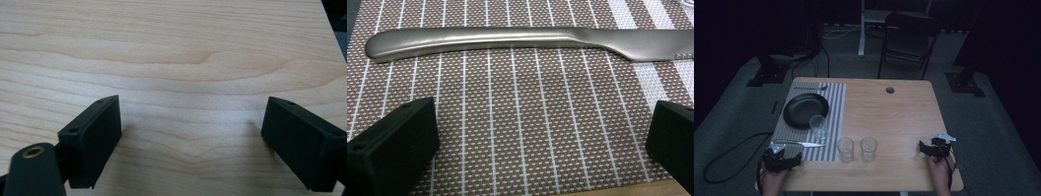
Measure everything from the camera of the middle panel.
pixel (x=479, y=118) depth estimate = 4.0 inches
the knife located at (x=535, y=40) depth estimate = 4.6 inches
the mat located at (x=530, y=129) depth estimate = 3.9 inches
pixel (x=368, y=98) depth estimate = 4.2 inches
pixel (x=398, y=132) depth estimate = 2.5 inches
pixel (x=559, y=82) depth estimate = 4.3 inches
